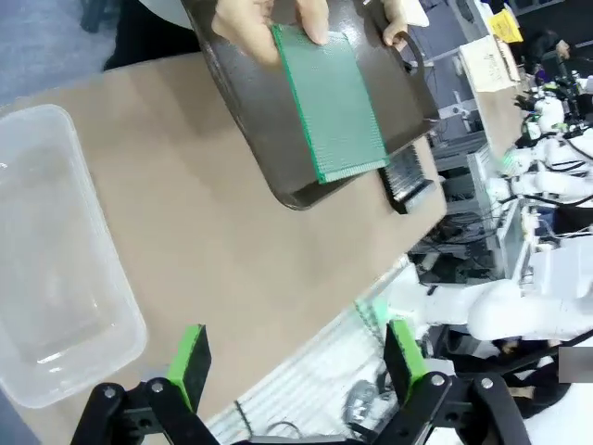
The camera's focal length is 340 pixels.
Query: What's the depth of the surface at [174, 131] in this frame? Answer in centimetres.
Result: Around 50.0 centimetres.
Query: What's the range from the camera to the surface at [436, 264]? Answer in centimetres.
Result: 244.8 centimetres from the camera.
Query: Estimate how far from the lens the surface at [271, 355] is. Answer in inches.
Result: Its depth is about 23.1 inches.
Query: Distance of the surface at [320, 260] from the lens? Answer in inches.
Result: 26.5 inches.
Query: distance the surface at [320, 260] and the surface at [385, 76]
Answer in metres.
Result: Roughly 0.373 metres.
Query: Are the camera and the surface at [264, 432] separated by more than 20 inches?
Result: Yes
